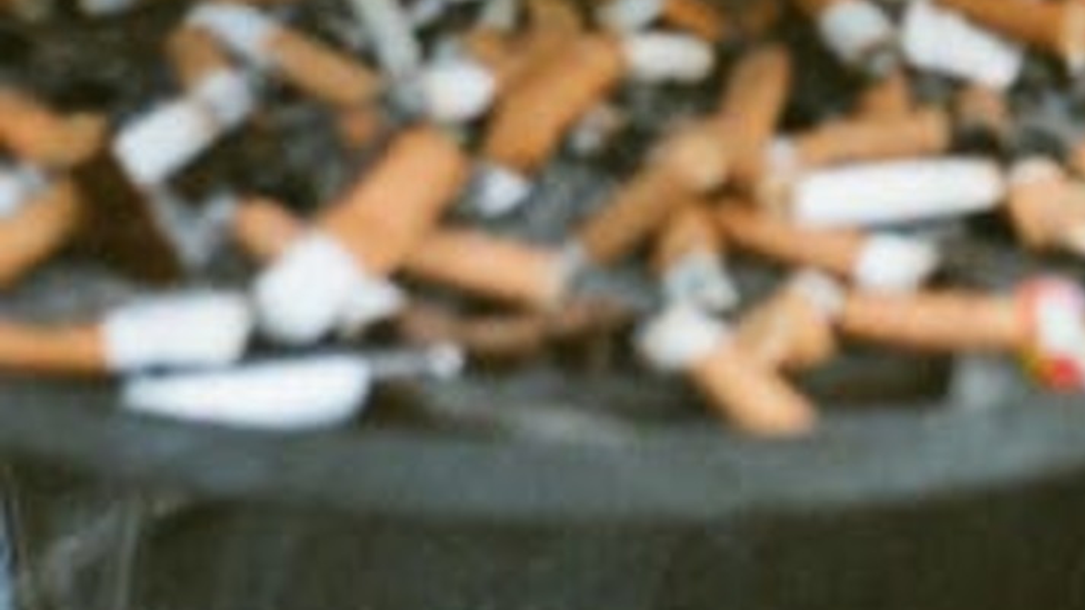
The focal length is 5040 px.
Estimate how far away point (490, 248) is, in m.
0.692
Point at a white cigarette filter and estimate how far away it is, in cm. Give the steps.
Position in the image: (897, 192)
Edges: (792, 201), (1003, 181)
Size in the image = sqrt((1003 - 792)**2 + (201 - 181)**2) = 212 px
Real size ~ 3.0 cm
Depth = focal length * real size / size in the image = 5040 * 3.0 / 212 = 71.3 cm
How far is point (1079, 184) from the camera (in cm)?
71.3
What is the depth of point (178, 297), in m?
0.687
